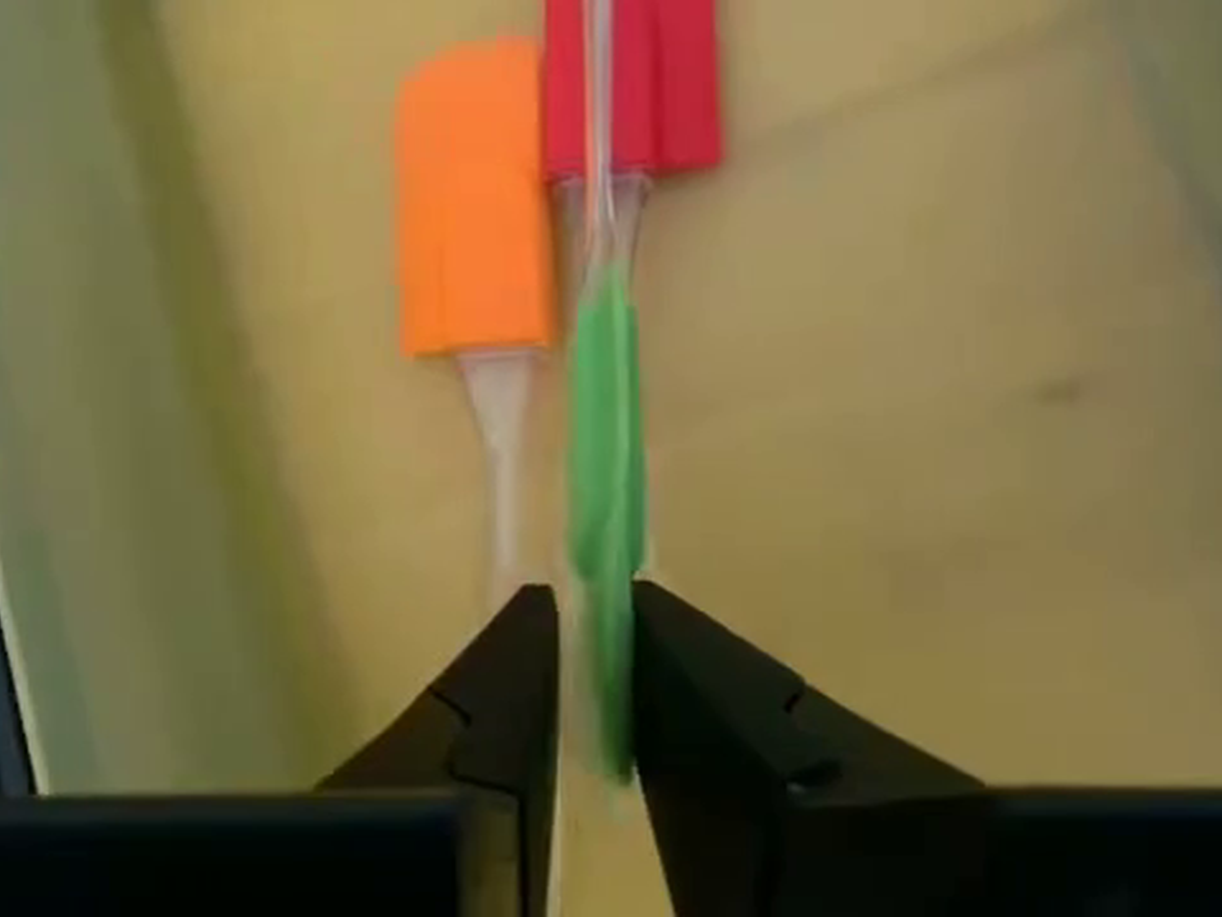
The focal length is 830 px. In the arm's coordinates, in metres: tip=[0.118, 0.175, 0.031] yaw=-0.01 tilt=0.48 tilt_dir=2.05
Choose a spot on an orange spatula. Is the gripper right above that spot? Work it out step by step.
Orange spatula: pixel (474, 230)
Where the gripper would land: (616, 587)
Error right in the image ≈ -0.025 m
Error up in the image ≈ 0.066 m
Image right, in the arm's axes = (cos(yaw), sin(yaw)) = (cos(-0.01), sin(-0.01)) = (1.000, -0.010)
Image up, in the arm's axes = (-sin(yaw), cos(yaw)) = (0.010, 1.000)
Move = error right · image right + error up · image up = -0.025 · (1.000, -0.010) + 0.066 · (0.010, 1.000) = (-0.024, 0.066) m
Target = tip + move = (0.118, 0.175) + (-0.024, 0.066) = (0.094, 0.241) m
Distance to move = √((-0.024)² + 0.066²) = 0.070 m
Lined up (within 0.02 m)? 0.070 ≥ 0.02, so no
